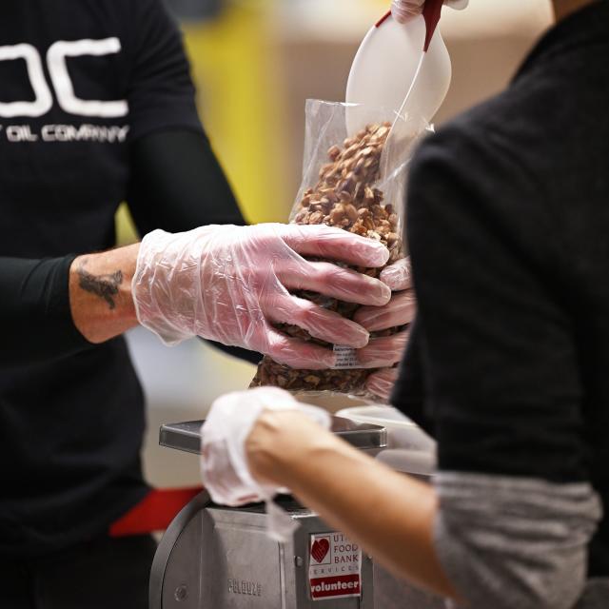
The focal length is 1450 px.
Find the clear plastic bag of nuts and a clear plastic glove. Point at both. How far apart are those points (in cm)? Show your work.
Clear plastic bag of nuts: pixel (351, 206), depth ≈ 112.6 cm
Clear plastic glove: pixel (256, 286), depth ≈ 113.7 cm
Difference across the image ≈ 9.7 cm
Depth difference = 113.7 - 112.6 = 1.1 cm
Distance = √(difference across the image² + depth difference²) = √(9.7² + 1.1²) = 9.8 cm
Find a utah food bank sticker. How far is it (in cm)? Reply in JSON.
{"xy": [334, 567], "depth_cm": 107.0}
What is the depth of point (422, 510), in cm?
84.9
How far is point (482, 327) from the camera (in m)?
0.820
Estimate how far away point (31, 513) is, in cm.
133.8
